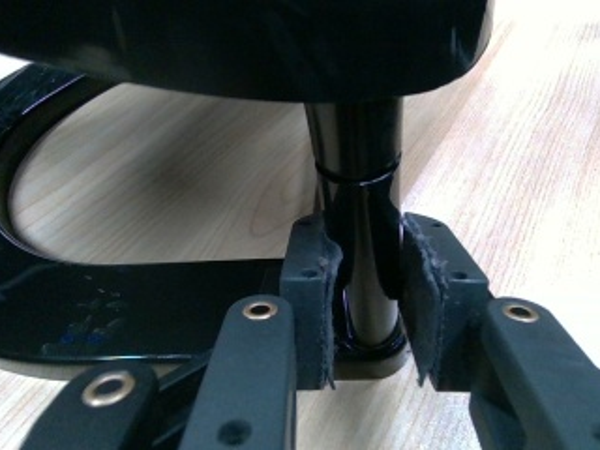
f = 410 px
* **which nearer the point at x=225, y=265 or the point at x=420, y=314:** point at x=420, y=314
* **the black post located at x=360, y=188 range from camera (cm):** 7.7
* **d(the point at x=14, y=420, the black post located at x=360, y=188) (cm):** 13.5
* **measured depth of the point at x=240, y=182 (cm):** 19.5
* **the point at x=405, y=420 depth (from camera) (cm):** 11.6
* **the point at x=497, y=310 z-depth (cm):** 6.8
* **distance camera to the point at x=370, y=325 (cm):** 9.5
